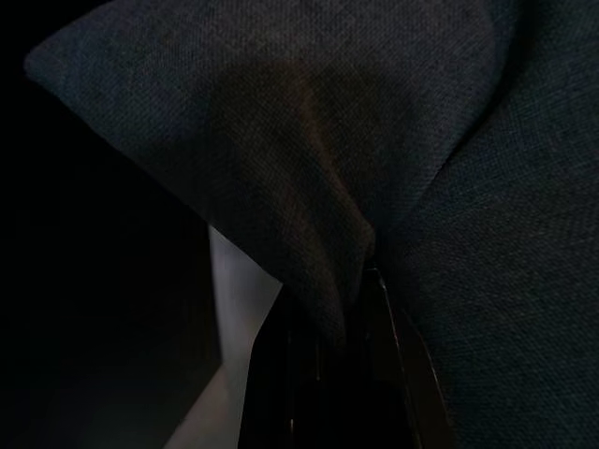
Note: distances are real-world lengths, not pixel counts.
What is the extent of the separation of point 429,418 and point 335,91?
59 millimetres

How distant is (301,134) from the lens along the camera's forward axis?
0.219ft

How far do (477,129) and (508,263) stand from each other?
0.101ft

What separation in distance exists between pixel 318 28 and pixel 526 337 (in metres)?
0.073

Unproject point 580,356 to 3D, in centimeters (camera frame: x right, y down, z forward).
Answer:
(5.3, 2.6, 7.3)

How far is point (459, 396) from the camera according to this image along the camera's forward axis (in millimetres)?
82

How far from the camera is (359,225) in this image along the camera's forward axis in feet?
0.239

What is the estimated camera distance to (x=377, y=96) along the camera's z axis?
7.5 cm

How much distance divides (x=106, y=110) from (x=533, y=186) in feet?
0.287

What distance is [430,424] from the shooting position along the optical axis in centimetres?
6.1

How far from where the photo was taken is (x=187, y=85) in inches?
2.60

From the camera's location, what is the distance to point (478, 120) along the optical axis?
85 mm

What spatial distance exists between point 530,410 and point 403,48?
74 mm

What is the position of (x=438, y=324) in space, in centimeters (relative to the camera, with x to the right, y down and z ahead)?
(3.1, 2.3, 8.6)

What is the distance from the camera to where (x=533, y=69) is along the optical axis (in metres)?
0.081

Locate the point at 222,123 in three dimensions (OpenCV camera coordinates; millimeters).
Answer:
(-14, -17, 65)

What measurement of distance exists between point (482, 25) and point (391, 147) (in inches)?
1.27

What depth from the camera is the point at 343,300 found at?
0.078m
